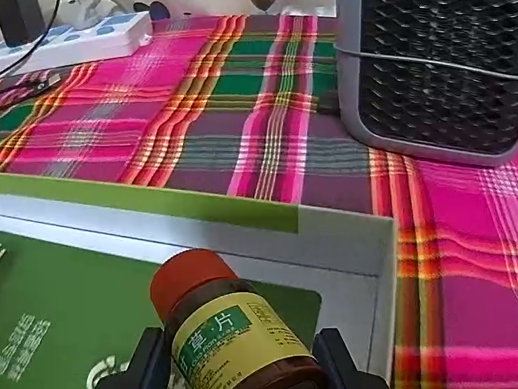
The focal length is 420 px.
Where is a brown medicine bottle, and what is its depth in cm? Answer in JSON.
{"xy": [253, 377], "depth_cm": 8.9}
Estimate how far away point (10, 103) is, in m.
0.340
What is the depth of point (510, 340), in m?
0.140
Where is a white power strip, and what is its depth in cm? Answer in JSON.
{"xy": [118, 35], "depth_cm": 36.1}
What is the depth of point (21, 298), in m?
0.179
